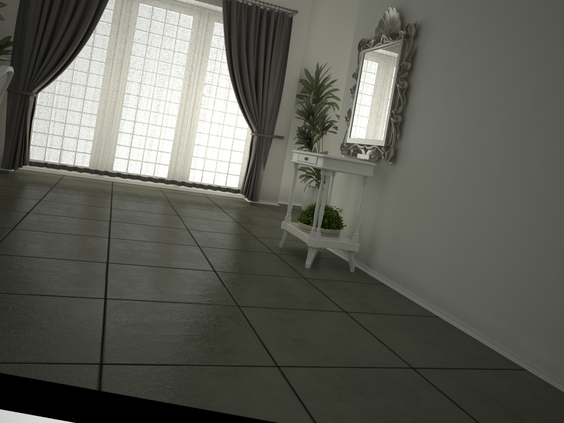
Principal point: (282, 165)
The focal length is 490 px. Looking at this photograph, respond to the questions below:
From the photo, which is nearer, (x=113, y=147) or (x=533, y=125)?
(x=533, y=125)

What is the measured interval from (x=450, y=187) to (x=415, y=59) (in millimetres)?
1042

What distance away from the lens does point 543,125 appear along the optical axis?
232 centimetres

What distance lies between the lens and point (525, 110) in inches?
95.9

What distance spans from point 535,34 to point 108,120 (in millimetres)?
4926

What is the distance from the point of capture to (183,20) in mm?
6174

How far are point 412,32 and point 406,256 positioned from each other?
1.55 metres

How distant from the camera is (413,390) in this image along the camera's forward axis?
1.77 metres

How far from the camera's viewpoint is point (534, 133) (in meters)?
2.36

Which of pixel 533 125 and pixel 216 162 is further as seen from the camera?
pixel 216 162

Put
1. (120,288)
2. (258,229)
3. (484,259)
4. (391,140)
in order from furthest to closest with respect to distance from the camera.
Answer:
(258,229) → (391,140) → (484,259) → (120,288)

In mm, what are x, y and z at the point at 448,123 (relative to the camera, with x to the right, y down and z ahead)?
(1021, -258, 2990)

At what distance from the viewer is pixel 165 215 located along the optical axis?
4.52 m

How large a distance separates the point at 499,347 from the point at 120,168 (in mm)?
4973

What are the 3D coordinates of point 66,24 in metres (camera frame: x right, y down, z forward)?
(-2.48, -1.62, 5.58)

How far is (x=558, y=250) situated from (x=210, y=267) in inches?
73.6

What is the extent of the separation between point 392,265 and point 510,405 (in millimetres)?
1538

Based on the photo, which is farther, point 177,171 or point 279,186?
point 279,186

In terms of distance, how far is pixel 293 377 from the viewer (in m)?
1.72

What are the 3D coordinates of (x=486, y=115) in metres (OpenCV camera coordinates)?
(1.13, -0.27, 2.69)

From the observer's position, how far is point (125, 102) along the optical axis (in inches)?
237

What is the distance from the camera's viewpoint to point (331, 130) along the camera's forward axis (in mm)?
7392

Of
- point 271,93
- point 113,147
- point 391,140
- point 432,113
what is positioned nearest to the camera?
point 432,113
